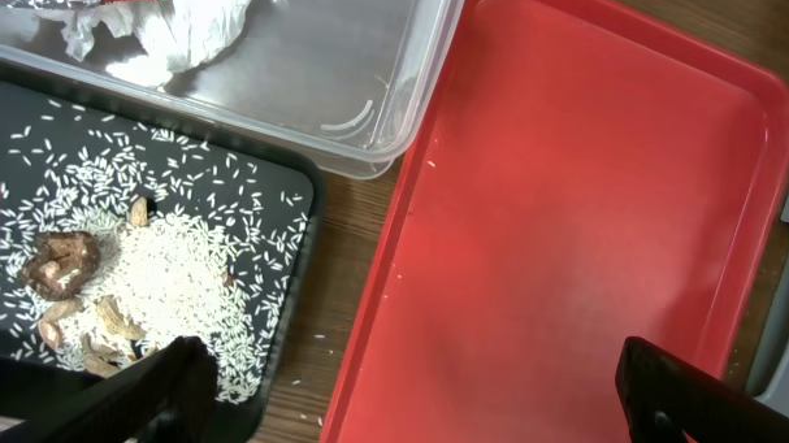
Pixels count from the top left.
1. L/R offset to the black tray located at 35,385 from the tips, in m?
Roughly 0.233m to the left for the black tray located at 35,385.
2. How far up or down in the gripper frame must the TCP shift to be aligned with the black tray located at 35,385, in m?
The up/down offset of the black tray located at 35,385 from the tool axis, in the gripper's frame, is 0.137m down.
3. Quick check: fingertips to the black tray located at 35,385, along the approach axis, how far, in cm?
11.1cm from the fingertips.
